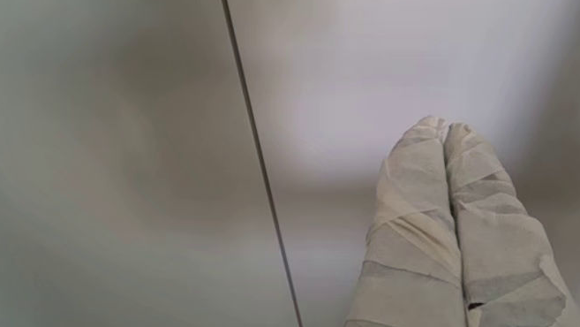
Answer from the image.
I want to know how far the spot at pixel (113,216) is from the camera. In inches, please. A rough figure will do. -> 25 inches
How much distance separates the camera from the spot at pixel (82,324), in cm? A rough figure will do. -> 80 centimetres
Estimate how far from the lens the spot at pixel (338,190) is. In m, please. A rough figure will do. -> 0.59 metres
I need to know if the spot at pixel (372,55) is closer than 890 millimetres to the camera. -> Yes
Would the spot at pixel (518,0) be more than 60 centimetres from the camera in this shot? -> No
